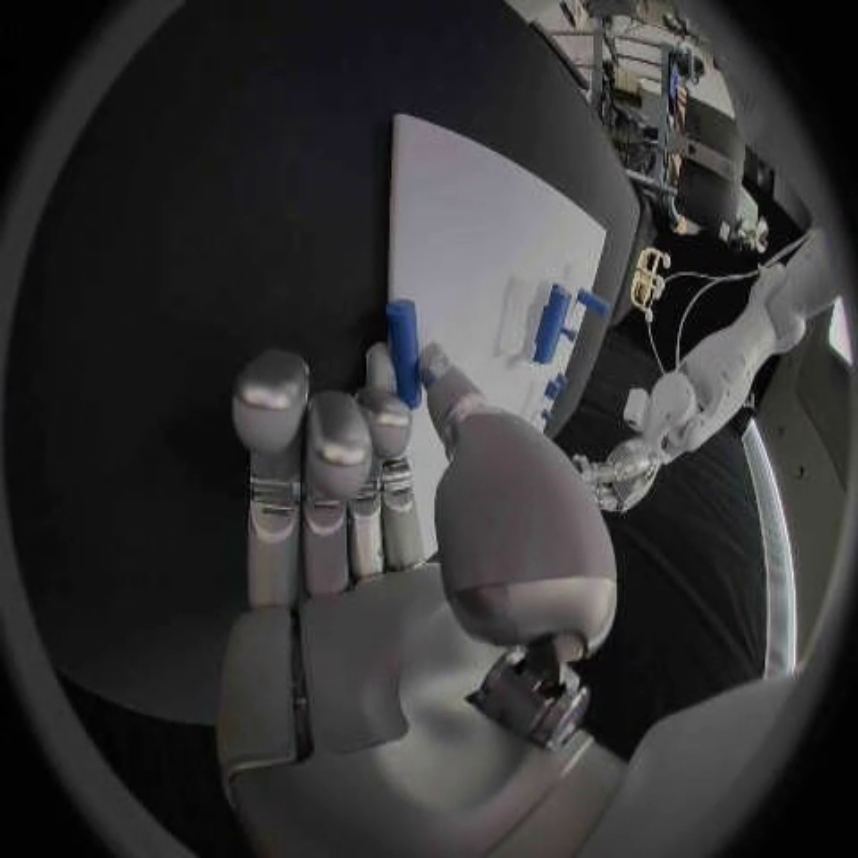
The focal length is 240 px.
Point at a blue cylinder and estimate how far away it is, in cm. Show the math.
Position in the image: (553, 320)
Opposite edges: (540, 363), (561, 287)
Size in pixels = sqrt((561 - 540)**2 + (363 - 287)**2) = 79 px
Real size ~ 6.2 cm
Depth = focal length * real size / size in pixels = 240 * 6.2 / 79 = 18.8 cm
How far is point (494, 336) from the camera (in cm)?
18.5
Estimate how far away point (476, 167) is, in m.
0.100
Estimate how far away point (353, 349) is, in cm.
12.0
